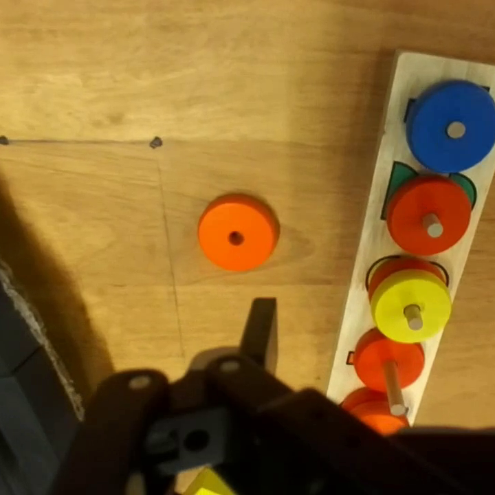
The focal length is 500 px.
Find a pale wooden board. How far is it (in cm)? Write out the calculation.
Position in the image: (372, 237)
Opposite edges: (361, 229), (468, 255)
Size in pixels = sqrt((468 - 361)**2 + (255 - 229)**2) = 110 px
True size ~ 5.4 cm
Distance = focal length * true size / size in pixels = 500 * 5.4 / 110 = 24.5 cm
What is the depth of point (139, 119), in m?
0.23
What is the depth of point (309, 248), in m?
0.26
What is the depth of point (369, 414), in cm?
26.8
